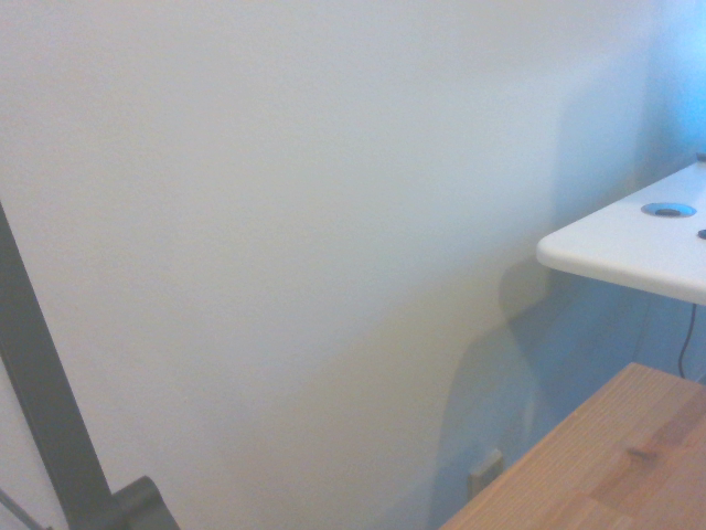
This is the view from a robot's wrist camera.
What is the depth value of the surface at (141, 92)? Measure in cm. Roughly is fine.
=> 55 cm
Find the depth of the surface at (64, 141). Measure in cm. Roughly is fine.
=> 52 cm
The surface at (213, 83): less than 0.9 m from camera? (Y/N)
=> Y
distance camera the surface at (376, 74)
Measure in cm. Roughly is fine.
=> 71 cm
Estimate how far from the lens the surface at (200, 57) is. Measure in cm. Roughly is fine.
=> 58 cm
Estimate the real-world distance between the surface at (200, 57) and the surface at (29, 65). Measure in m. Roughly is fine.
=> 0.14 m
